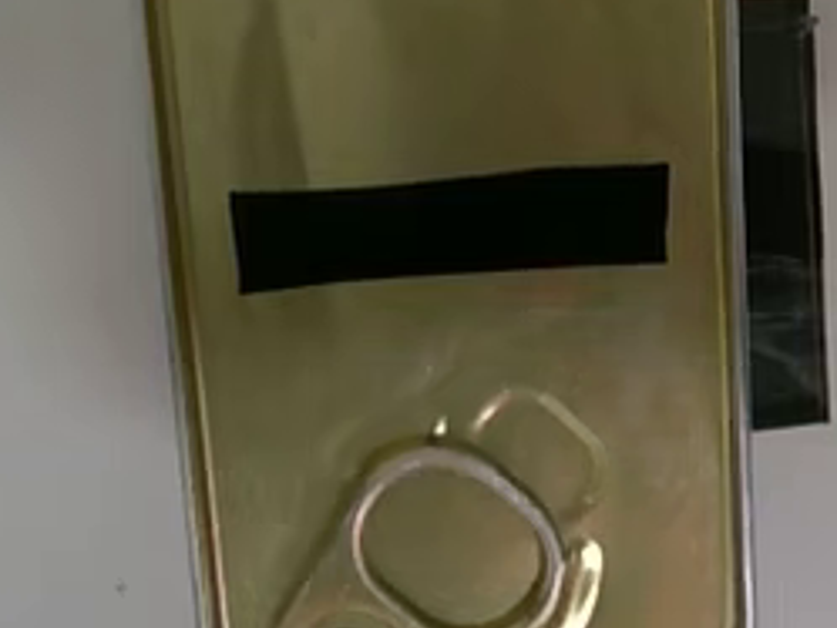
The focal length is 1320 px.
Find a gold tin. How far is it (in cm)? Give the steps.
Position in the image: (468, 481)
Endpoints: (173, 311), (737, 280)
Size in the image = sqrt((737 - 173)^2 + (311 - 280)^2) = 565 px
True size: about 5.3 cm
Distance from the camera = focal length * true size / size in the image = 1320 * 5.3 / 565 = 12.4 cm
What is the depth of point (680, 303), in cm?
12.4
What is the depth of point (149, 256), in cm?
17.3
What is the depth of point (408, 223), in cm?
12.2
